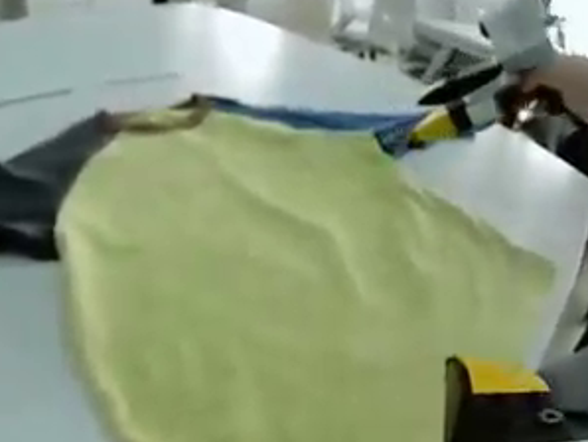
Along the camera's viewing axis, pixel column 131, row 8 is 96 cm out.
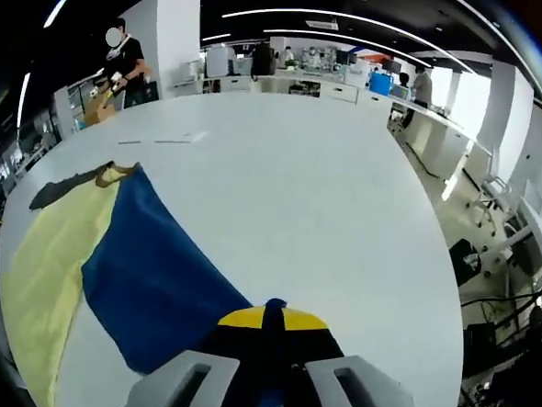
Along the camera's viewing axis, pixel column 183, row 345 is 9 cm out.
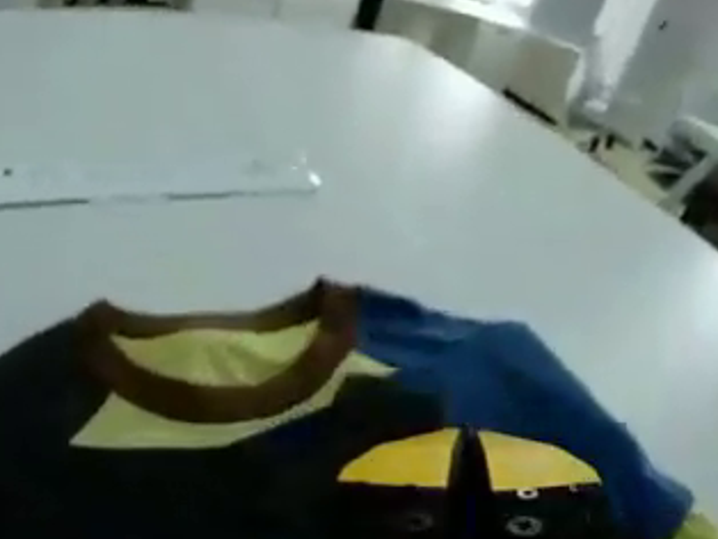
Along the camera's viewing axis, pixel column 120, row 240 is 26 cm out.
